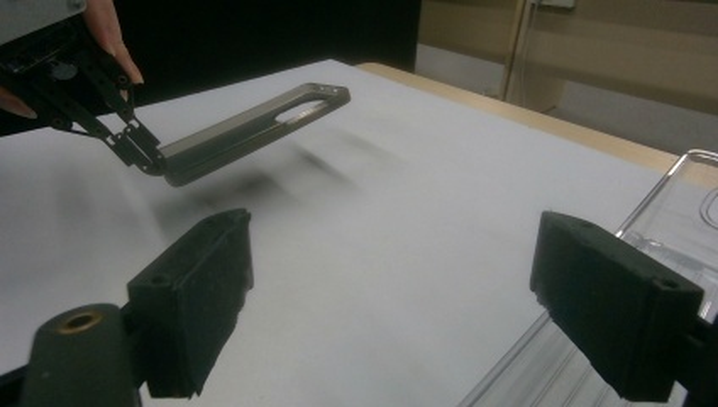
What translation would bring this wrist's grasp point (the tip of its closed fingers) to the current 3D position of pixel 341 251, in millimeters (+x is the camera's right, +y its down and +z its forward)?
(-22, 25, 157)

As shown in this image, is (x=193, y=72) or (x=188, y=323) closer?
(x=188, y=323)

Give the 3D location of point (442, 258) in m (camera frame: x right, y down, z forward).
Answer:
(0.060, 0.037, 0.262)

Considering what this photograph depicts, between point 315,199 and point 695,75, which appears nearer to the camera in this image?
point 315,199

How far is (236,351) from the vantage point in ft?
0.676

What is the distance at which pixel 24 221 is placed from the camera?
11.93 inches

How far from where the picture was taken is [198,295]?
0.068 meters

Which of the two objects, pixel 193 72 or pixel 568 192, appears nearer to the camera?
pixel 568 192

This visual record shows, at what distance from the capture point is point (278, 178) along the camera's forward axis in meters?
0.349

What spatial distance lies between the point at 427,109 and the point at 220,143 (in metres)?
0.279

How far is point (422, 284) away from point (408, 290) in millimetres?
11

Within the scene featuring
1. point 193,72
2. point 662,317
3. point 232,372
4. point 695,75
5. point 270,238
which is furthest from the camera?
point 695,75

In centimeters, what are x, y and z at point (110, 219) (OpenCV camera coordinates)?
(-20.6, 1.1, 30.4)

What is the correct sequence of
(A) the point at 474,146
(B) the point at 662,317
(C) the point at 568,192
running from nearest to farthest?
1. (B) the point at 662,317
2. (C) the point at 568,192
3. (A) the point at 474,146

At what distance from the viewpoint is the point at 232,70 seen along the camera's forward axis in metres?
1.136

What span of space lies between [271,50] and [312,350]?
1164 mm

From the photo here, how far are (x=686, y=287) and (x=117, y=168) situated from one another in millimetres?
430

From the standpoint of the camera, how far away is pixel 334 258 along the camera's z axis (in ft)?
0.867

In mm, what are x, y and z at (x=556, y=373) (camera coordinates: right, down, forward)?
(103, 87, 190)

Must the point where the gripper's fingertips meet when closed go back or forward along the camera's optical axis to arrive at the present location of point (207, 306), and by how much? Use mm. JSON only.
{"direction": "back", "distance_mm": 41}

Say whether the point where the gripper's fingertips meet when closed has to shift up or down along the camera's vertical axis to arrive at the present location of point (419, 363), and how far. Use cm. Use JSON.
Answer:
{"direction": "down", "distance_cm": 7.7}

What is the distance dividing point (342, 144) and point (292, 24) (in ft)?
3.158

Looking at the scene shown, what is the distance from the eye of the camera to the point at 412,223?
0.294 m

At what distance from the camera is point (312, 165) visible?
37.0cm

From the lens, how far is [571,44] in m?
1.503

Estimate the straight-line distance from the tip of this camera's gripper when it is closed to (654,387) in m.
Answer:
0.069

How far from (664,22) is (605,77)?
9.58 inches
